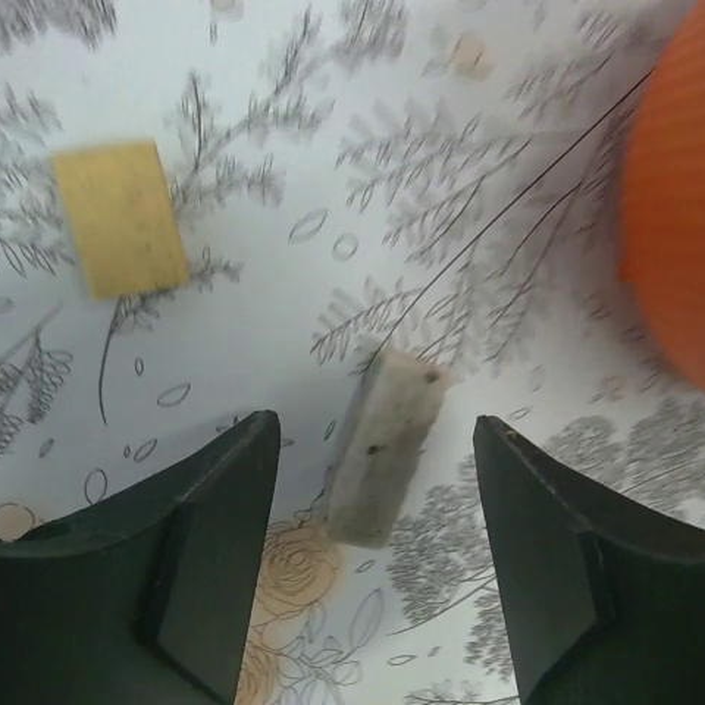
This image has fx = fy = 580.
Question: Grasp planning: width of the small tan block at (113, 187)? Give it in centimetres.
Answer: 2.2 centimetres

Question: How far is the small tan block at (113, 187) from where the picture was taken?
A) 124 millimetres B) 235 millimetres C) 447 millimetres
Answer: A

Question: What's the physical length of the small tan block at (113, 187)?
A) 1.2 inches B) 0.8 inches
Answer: A

